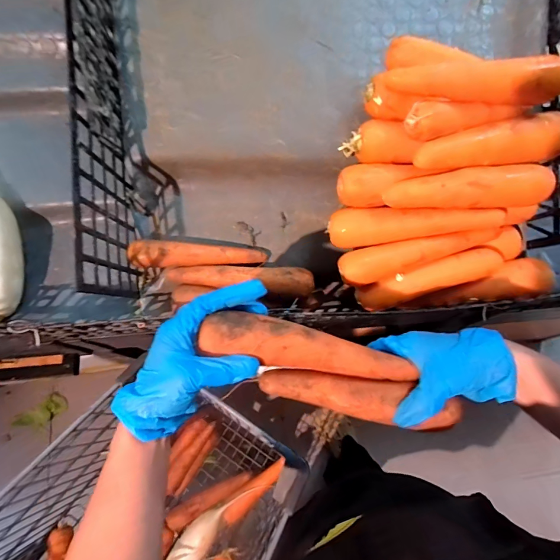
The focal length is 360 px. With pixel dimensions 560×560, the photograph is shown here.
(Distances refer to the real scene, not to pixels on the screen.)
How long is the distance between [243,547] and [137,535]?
60.7cm

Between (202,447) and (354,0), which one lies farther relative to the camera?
(202,447)

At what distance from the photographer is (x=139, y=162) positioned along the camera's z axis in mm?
476

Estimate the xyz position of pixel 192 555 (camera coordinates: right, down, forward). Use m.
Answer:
(-0.173, 0.546, 0.712)

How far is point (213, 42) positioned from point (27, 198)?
0.38m

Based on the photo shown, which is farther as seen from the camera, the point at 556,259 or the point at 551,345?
the point at 551,345

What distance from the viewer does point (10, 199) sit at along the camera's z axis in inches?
22.36

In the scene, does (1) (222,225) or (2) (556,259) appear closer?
(1) (222,225)

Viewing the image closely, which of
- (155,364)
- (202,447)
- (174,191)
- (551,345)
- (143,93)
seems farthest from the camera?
(551,345)

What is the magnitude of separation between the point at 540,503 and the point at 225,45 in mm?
1567

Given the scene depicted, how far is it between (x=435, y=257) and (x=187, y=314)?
325 mm

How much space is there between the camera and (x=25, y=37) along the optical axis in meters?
0.57

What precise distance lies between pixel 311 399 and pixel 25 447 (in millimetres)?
1371

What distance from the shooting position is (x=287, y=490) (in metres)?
0.56

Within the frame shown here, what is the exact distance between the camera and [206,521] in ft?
2.45

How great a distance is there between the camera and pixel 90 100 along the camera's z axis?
403 mm

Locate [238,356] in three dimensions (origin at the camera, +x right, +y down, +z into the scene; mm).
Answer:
(-36, 67, 316)

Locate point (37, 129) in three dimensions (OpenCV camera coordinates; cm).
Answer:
(-41.8, -26.0, 61.6)

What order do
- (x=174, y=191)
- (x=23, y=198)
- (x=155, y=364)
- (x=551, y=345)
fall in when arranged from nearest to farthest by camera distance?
(x=155, y=364)
(x=174, y=191)
(x=23, y=198)
(x=551, y=345)

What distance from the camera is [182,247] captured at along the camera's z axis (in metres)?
0.49

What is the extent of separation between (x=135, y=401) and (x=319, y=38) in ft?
1.61

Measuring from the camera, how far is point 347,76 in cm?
48.5

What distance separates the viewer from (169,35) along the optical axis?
0.46m
